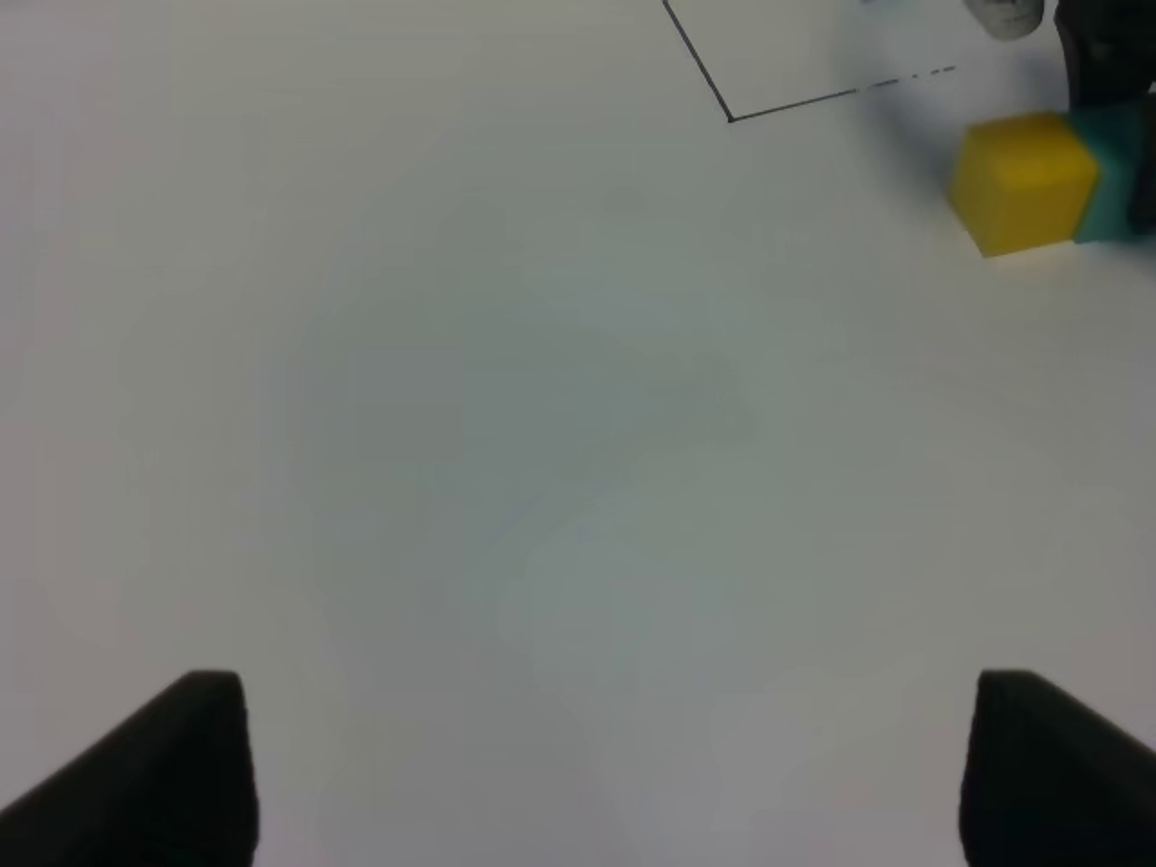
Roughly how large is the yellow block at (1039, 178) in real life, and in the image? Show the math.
Real span ≈ 4.9 cm
Opposite edges: (950, 198), (1097, 166)
Span in pixels = √((1097 − 950)² + (198 − 166)²) = 150 px
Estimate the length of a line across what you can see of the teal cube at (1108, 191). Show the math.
Real span ≈ 4.4 cm
Opposite edges: (1105, 110), (1110, 239)
Span in pixels = √((1110 − 1105)² + (239 − 110)²) = 129 px
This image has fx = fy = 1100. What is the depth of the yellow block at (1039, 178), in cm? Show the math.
Depth = focal length × real span ÷ span in pixels = 1100 × 4.9 ÷ 150 = 35.9 cm
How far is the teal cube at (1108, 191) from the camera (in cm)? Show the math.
Depth = focal length × real span ÷ span in pixels = 1100 × 4.4 ÷ 129 = 37.5 cm
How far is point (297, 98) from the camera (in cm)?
46.7
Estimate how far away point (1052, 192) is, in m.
0.363
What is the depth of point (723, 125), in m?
0.433
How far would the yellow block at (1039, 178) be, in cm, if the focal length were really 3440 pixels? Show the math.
Depth = focal length × real span ÷ span in pixels = 3440 × 4.9 ÷ 150 = 112.4 cm
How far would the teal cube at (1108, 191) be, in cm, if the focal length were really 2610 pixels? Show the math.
Depth = focal length × real span ÷ span in pixels = 2610 × 4.4 ÷ 129 = 89.0 cm
